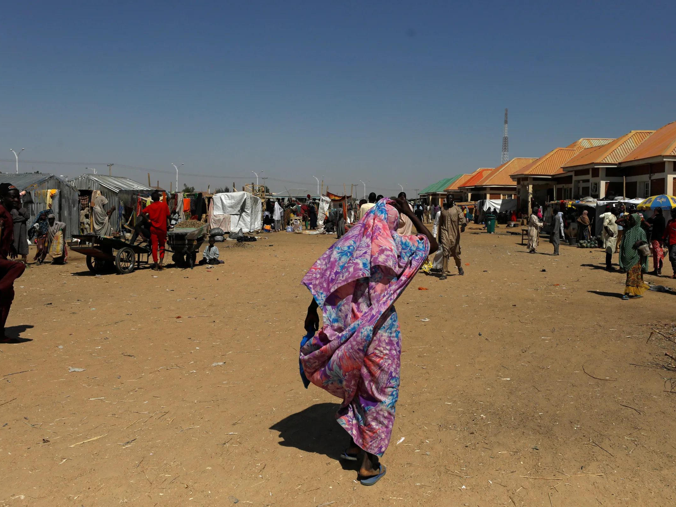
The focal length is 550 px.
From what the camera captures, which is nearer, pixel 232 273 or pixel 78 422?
pixel 78 422

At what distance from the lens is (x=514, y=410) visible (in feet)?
14.1

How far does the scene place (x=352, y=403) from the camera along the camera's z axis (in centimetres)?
332

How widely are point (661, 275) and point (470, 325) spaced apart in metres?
7.17

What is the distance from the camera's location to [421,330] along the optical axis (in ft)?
22.7

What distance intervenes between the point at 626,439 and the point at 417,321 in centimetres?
380

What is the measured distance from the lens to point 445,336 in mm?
6605

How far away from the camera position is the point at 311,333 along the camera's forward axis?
347 cm

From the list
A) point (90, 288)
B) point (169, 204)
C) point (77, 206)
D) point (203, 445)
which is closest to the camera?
point (203, 445)

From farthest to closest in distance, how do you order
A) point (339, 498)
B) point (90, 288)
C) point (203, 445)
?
point (90, 288), point (203, 445), point (339, 498)

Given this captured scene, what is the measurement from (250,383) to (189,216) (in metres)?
22.0

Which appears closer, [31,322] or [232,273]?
[31,322]

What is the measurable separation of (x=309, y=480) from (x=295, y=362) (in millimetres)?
2329

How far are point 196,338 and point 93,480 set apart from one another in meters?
3.31

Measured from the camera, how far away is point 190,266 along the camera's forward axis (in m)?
13.4

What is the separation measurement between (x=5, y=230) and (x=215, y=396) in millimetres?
3413

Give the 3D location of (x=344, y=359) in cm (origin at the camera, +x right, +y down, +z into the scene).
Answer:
(4, 61, 315)

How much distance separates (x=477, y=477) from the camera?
3.30m

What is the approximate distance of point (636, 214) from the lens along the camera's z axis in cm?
947

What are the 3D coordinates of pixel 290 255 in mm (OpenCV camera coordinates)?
(-1441, 74, 16634)

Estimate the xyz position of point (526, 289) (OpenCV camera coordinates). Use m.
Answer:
(3.51, 0.67, 10.12)

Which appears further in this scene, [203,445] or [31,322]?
[31,322]

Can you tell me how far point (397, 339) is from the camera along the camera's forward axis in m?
3.22
